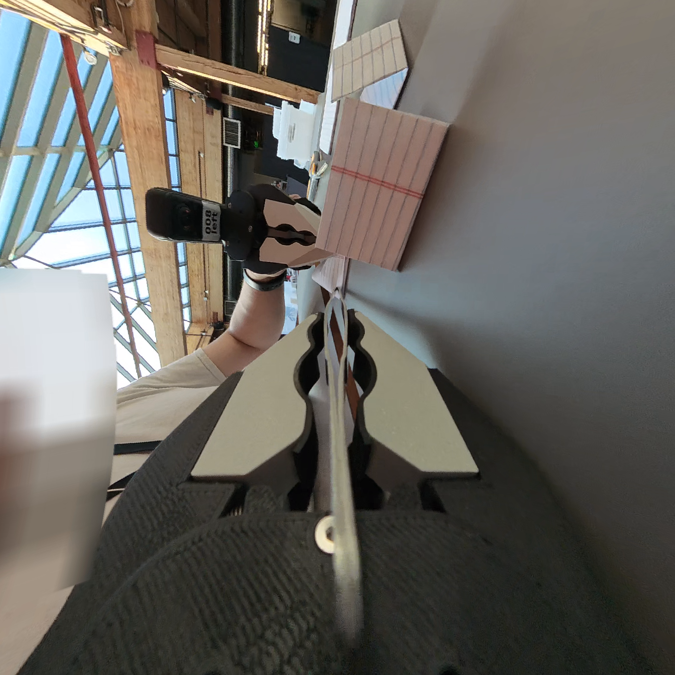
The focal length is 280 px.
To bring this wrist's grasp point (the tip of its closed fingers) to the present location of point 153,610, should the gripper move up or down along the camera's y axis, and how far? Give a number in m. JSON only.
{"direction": "down", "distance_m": 0.054}

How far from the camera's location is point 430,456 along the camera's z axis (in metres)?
0.067

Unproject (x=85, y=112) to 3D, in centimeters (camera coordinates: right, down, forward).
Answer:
(-332.8, -297.0, 374.2)

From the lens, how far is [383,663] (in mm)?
38

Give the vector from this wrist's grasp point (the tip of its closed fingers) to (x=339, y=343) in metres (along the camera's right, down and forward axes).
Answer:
(0.004, 0.019, 0.115)

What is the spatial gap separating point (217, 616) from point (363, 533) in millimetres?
25

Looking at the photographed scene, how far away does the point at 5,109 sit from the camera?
393.4 cm

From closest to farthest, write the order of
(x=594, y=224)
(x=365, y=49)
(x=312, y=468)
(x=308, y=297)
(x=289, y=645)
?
(x=289, y=645)
(x=594, y=224)
(x=365, y=49)
(x=312, y=468)
(x=308, y=297)

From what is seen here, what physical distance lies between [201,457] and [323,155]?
50.3 centimetres

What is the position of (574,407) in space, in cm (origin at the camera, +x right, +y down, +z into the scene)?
(5.1, 1.5, 6.1)

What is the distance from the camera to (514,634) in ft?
0.130

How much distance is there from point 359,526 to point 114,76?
6046mm

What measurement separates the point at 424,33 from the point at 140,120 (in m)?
5.827

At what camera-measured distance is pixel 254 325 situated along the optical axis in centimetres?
50.8

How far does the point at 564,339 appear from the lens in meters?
0.065

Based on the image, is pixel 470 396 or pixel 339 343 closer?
pixel 470 396

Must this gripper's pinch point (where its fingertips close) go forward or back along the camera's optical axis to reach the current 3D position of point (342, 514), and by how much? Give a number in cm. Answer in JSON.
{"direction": "back", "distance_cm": 9.9}

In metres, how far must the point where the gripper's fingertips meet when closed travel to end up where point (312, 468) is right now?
0.177

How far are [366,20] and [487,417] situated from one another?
1.212ft

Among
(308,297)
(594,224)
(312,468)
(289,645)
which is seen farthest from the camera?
(308,297)

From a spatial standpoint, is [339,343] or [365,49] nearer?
[365,49]

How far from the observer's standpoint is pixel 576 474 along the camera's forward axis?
0.060 m

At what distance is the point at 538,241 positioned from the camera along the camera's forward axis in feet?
0.240

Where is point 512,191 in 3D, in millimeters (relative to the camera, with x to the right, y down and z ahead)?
(51, -43, 83)

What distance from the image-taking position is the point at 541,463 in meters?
0.067

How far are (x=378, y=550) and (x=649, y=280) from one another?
0.222 feet

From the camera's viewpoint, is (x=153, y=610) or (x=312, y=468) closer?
(x=153, y=610)
